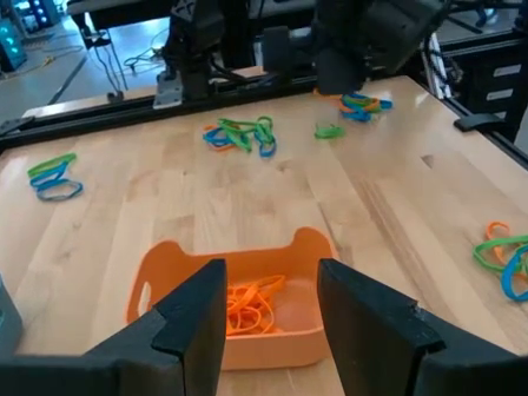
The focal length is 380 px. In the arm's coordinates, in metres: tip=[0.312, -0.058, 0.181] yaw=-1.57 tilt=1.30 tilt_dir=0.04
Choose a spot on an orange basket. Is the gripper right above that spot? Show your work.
Orange basket: pixel (236, 309)
Spot straight below the gripper: below the picture
Error right in the picture: about -0.036 m
Error up in the picture: about 0.128 m
Picture right, in the arm's axes = (cos(yaw), sin(yaw)) = (cos(-1.57), sin(-1.57)) = (0.001, -1.000)
Picture up, in the arm's axes = (-sin(yaw), cos(yaw)) = (1.000, 0.001)
Move = error right * picture right + error up * picture up = -0.036 * (0.001, -1.000) + 0.128 * (1.000, 0.001) = (0.128, 0.036) m
New position = tip + move = (0.312, -0.058) + (0.128, 0.036) = (0.440, -0.022) m
Distance to move = sqrt(0.128^2 + 0.036^2) = 0.133 m
Lined up (within 0.02 m)? 0.133 >= 0.02, so no
